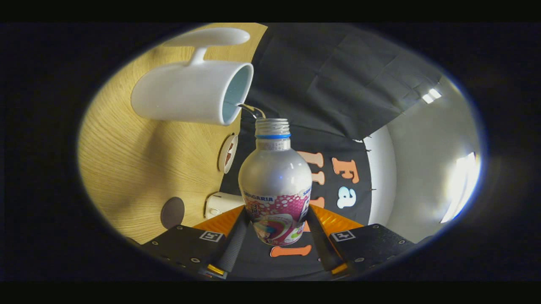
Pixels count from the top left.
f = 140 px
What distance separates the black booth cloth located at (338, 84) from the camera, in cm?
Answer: ~65.0 centimeters
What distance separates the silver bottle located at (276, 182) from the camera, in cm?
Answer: ~9.6 centimeters
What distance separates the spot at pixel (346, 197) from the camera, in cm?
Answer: ~91.2 centimeters
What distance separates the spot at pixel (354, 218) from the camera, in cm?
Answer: ~87.7 centimeters
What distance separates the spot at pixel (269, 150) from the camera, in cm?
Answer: ~10.5 centimeters
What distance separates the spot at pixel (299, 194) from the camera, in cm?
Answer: ~10.3 centimeters
